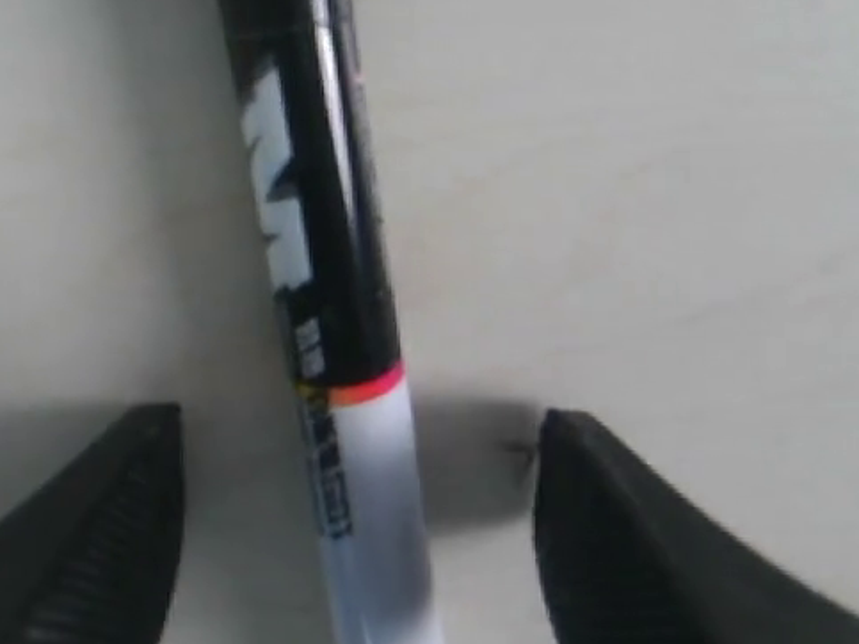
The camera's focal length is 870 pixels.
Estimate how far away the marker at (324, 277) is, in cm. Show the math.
Actual size: about 1.3 cm
Endpoints: (271, 288), (384, 266)
Apparent size = sqrt((384 - 271)^2 + (288 - 266)^2) = 115 px
Depth = focal length * actual size / apparent size = 870 * 1.3 / 115 = 9.8 cm
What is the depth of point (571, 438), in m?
0.109
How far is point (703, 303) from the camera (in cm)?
11.7
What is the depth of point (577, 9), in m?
0.105
